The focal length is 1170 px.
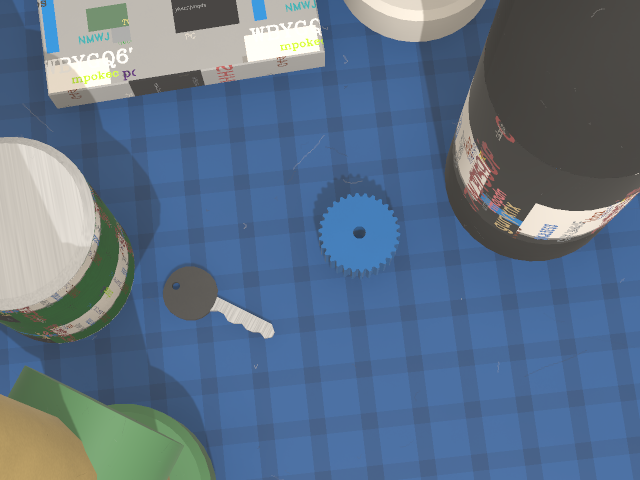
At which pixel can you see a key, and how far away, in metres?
(206,300), 0.582 metres

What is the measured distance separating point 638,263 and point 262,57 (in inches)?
8.48

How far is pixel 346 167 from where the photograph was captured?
60.0 cm

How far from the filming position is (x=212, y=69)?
1.935 ft

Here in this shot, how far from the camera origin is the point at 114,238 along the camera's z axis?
0.530 meters

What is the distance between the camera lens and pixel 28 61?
61.4 cm

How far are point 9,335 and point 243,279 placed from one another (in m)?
0.119

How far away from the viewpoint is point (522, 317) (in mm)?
582

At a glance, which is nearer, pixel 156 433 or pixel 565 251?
pixel 156 433

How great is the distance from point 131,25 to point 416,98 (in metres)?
0.151

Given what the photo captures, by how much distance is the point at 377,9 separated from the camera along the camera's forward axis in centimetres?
58.5

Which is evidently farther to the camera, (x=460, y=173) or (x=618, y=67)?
(x=460, y=173)

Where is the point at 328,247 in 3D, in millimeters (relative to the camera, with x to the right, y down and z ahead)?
(4, 4, 572)

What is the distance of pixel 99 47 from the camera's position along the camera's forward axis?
1.942 ft

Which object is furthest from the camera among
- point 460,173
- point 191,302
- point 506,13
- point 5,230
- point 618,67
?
point 191,302

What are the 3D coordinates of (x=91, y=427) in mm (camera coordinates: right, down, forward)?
(-75, 62, 385)

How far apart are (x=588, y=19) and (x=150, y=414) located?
11.33 inches

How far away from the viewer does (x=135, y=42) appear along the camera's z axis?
59.2 cm
